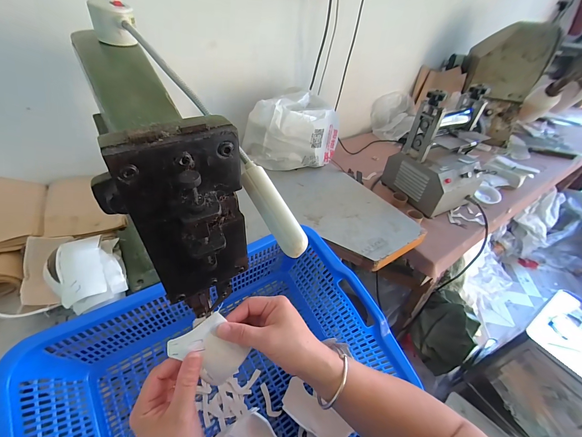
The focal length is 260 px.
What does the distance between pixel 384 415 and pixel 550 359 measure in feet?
1.777

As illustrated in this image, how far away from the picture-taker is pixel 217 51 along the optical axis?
2.131 feet

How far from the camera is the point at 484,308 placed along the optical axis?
1203 millimetres

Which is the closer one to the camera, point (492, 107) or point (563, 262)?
point (492, 107)

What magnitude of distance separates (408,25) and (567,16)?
94.8 centimetres

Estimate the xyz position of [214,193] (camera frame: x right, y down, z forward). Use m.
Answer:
(-0.054, -0.018, 0.182)

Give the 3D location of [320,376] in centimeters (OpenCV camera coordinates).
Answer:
(3.2, 17.0, 28.2)

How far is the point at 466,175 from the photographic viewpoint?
26.98 inches

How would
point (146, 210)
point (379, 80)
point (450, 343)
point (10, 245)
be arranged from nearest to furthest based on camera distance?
point (146, 210), point (10, 245), point (450, 343), point (379, 80)

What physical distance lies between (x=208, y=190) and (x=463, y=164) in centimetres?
76.6

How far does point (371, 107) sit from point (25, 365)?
1217 mm

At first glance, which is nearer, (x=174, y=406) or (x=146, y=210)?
(x=146, y=210)

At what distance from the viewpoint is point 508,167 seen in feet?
2.834

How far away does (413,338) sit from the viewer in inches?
36.51

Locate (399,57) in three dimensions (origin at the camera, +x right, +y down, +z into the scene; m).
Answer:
(0.429, -0.636, 1.030)

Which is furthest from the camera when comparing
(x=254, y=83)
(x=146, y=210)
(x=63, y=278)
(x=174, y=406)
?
(x=254, y=83)

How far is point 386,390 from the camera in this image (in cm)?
29.3

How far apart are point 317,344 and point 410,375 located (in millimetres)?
263

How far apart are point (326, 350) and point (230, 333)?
11.1cm

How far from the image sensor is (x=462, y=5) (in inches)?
40.44

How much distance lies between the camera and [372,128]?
113.3 centimetres

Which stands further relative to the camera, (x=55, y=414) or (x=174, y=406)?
(x=55, y=414)

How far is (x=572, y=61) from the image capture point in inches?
37.70
